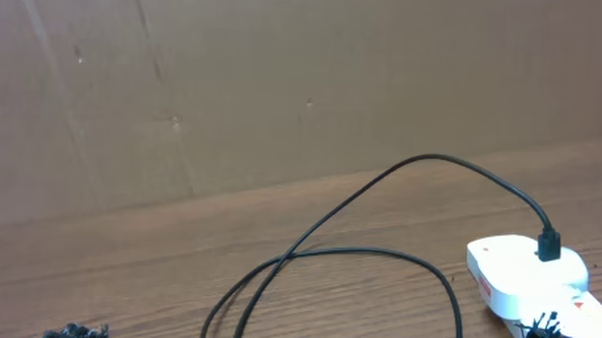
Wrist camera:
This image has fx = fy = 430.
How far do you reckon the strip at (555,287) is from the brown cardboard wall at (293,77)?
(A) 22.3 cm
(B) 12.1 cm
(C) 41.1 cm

C

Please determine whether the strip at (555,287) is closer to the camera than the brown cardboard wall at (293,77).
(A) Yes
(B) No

A

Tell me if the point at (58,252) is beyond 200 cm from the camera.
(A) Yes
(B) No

B

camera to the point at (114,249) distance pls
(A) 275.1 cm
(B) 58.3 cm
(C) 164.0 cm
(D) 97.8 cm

B

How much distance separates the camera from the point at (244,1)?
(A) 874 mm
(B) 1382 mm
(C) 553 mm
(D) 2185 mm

C

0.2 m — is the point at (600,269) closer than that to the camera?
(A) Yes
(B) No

B

